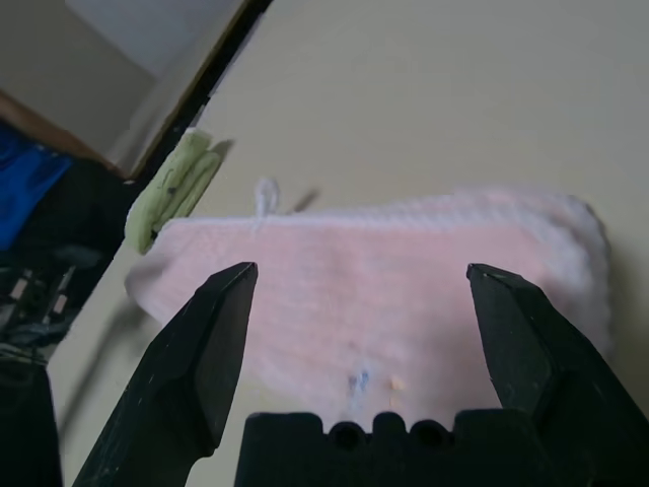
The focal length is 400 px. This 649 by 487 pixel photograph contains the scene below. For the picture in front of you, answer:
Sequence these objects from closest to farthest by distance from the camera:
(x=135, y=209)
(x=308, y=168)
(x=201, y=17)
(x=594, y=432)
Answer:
1. (x=594, y=432)
2. (x=308, y=168)
3. (x=135, y=209)
4. (x=201, y=17)

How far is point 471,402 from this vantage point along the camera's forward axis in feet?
0.515

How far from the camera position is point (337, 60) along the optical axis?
459 millimetres

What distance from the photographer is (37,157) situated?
35.20 inches

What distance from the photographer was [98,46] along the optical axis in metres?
2.109

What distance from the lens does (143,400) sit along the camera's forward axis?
0.070 meters

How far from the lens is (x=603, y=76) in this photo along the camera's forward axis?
0.196m

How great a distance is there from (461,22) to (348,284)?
0.765ft

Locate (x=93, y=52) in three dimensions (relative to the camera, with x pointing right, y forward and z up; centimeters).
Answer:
(-119.8, 210.5, 103.4)

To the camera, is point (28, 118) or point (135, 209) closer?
point (135, 209)

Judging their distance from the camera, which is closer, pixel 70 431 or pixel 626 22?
pixel 626 22

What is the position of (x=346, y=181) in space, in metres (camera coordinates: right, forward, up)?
(0.022, 0.308, 0.050)

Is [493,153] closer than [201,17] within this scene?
Yes

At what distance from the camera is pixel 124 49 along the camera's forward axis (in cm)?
216.3

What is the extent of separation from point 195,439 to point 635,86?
0.747 feet

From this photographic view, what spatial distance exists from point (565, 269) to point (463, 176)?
3.36 inches

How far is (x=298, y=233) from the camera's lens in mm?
305

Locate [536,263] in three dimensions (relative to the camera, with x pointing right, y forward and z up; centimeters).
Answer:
(9.2, 16.7, -0.7)

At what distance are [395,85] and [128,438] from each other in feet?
1.084

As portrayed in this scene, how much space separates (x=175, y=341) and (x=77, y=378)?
1.708 ft

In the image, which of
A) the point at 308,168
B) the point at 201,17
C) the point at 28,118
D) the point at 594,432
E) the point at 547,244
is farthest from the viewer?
the point at 201,17

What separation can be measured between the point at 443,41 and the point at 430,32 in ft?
0.096

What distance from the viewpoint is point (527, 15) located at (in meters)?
0.261
